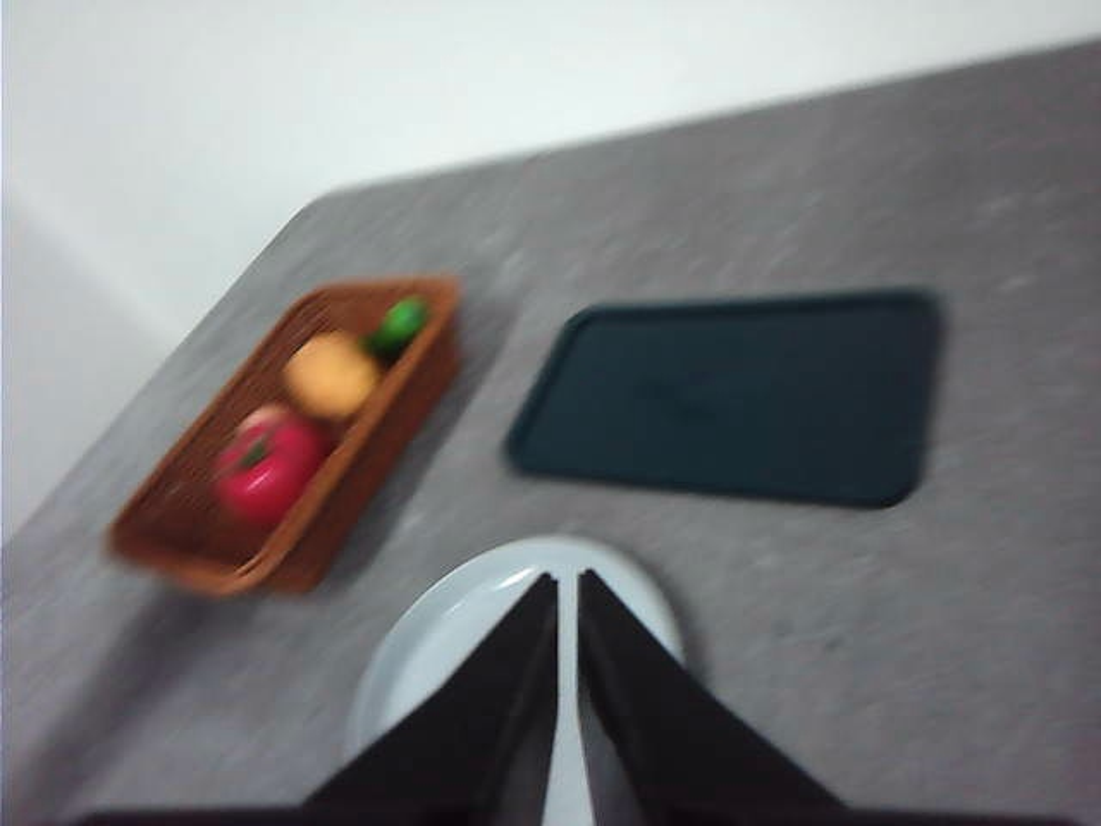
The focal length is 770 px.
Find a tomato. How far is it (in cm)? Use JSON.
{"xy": [277, 451], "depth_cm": 53.7}
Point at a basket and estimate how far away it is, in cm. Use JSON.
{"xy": [174, 529], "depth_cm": 60.7}
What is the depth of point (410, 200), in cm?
91.3
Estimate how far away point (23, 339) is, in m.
1.058
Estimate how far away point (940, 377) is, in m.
0.438
